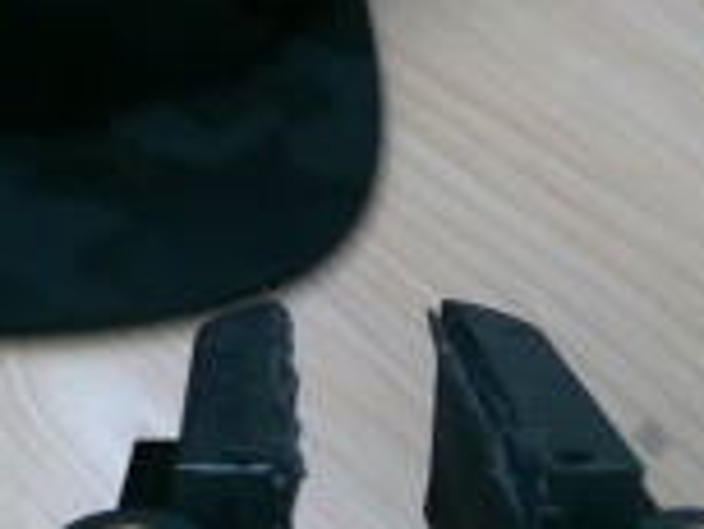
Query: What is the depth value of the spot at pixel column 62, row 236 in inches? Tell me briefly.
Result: I'd say 9.4 in.
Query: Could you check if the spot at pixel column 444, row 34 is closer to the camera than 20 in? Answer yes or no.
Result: yes
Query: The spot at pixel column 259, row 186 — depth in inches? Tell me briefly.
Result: Roughly 9.9 in from the viewpoint.
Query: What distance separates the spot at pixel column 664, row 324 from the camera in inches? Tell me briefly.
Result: Maybe 9.0 in.
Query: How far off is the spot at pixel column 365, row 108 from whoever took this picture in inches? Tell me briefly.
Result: The spot at pixel column 365, row 108 sits about 10.8 in away.
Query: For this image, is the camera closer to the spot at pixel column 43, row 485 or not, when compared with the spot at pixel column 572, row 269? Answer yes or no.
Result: yes
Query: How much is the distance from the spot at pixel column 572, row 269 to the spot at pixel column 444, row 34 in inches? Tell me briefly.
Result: Approximately 3.8 in.
